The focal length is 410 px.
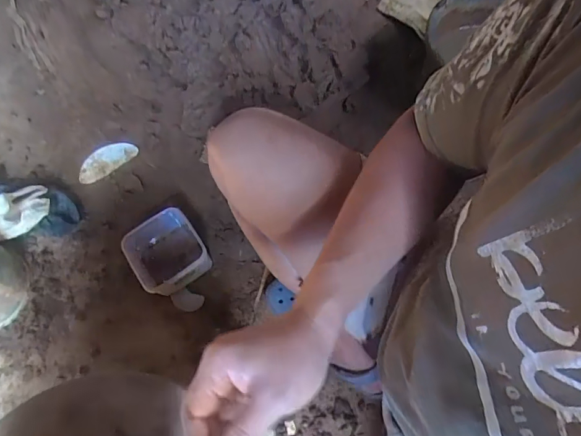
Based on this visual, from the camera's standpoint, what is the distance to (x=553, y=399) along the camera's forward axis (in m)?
0.221

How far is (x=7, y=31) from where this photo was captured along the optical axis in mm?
1046

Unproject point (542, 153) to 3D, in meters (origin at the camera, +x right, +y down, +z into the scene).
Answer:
(0.137, -0.035, 0.222)

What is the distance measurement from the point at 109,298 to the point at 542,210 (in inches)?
31.11

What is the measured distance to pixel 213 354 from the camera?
1.009 ft

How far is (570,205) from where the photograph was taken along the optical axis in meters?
0.205

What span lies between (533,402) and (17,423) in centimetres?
51.9

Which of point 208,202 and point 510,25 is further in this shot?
point 208,202

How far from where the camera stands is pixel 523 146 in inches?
9.18

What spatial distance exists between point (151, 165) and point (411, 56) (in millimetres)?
647

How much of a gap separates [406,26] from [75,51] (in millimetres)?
829

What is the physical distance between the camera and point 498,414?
0.870 feet

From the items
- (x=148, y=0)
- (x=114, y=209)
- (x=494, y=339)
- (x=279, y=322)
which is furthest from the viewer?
(x=148, y=0)

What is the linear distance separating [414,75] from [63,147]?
32.41 inches

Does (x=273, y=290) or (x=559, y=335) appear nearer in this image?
(x=559, y=335)

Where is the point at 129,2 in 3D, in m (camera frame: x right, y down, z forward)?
(-0.392, -0.522, 0.990)

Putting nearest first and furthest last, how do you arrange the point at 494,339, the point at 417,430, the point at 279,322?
the point at 494,339
the point at 279,322
the point at 417,430

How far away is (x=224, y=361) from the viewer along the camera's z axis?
30.4 cm

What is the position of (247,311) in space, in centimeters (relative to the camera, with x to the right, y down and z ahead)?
(-8.5, 18.6, 80.9)

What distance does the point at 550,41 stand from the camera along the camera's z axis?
226 millimetres

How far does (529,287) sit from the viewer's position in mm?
229

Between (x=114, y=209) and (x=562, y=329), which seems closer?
(x=562, y=329)

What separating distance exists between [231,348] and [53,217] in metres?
0.712
